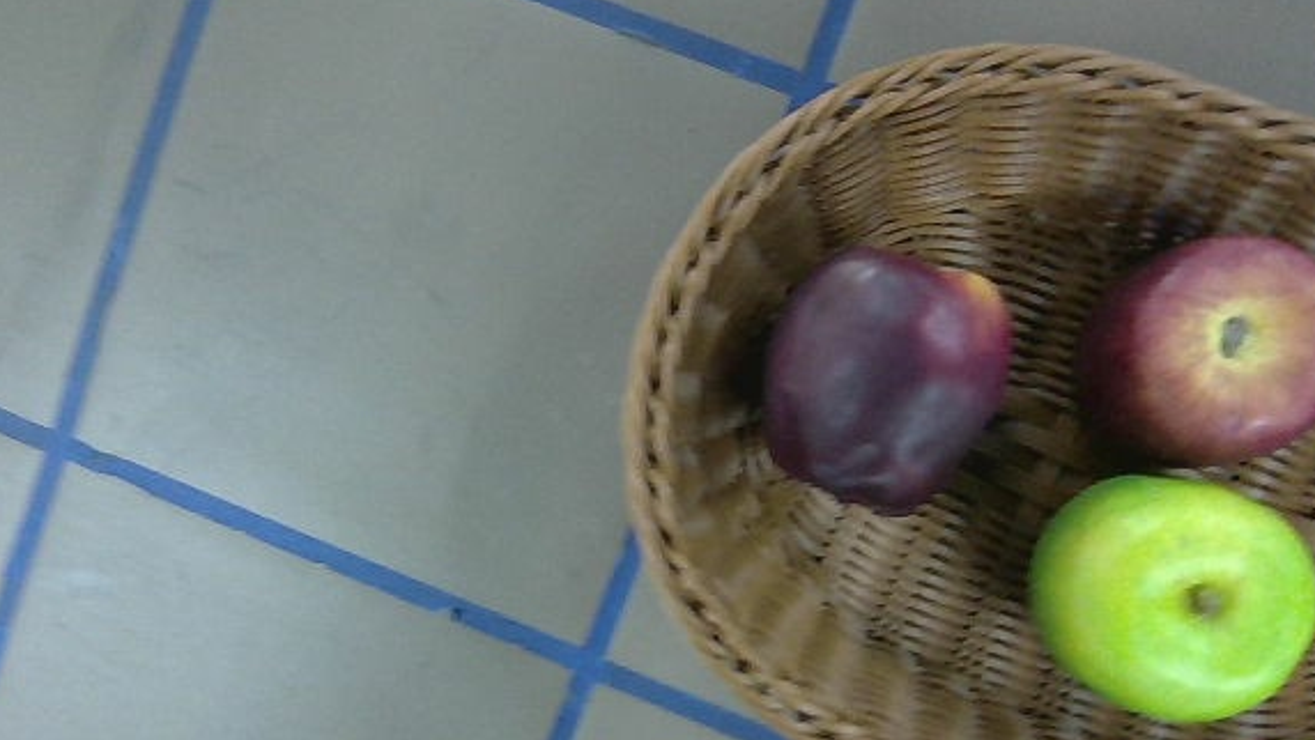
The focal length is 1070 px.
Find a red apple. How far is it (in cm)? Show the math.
Position in the image: (1214, 357)
Endpoints: (1213, 237), (1213, 463)
Apparent size = 463 - 237 = 226 px
Physical size ~ 6.8 cm
Distance from the camera = focal length * physical size / apparent size = 1070 * 6.8 / 226 = 32.2 cm
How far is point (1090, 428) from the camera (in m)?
0.387
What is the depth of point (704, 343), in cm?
36.9
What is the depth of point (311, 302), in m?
0.429
